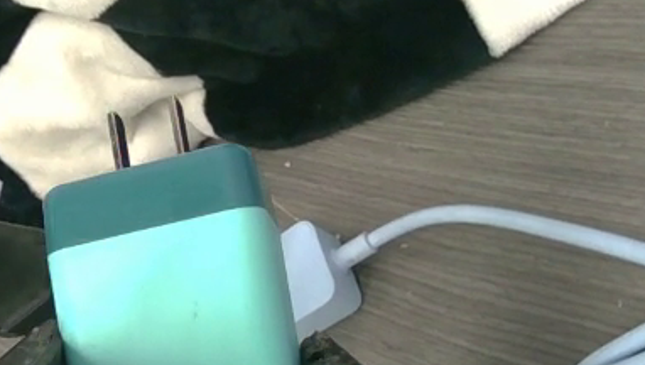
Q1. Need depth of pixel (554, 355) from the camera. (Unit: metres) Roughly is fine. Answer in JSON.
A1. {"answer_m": 0.29}

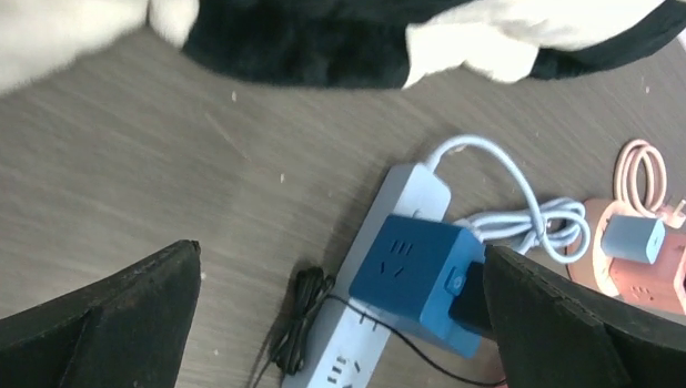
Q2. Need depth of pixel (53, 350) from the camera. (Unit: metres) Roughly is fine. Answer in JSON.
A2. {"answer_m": 0.08}

